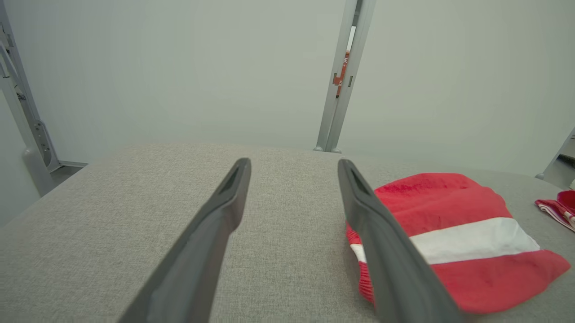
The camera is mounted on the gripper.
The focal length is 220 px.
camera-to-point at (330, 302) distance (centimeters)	20
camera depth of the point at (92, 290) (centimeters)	18
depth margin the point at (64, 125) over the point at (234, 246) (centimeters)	51
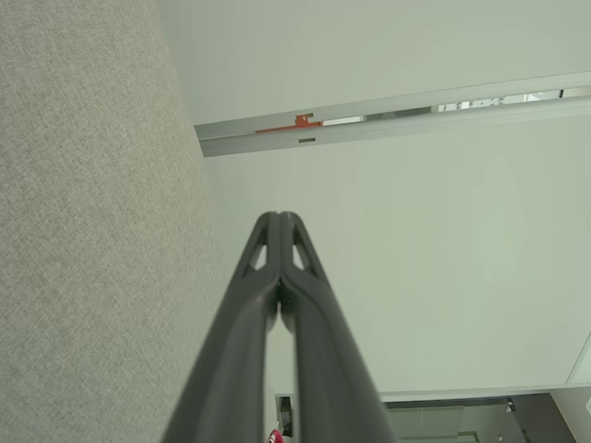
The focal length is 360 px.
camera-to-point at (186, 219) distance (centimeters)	35
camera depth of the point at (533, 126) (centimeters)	73
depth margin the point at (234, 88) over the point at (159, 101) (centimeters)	37
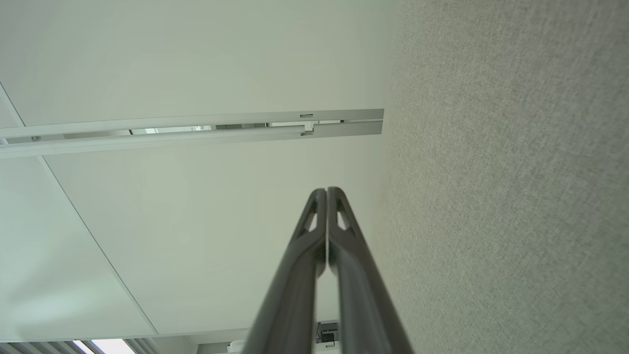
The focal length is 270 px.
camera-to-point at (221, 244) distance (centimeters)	99
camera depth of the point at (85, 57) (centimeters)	64
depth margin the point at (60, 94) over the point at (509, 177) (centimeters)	52
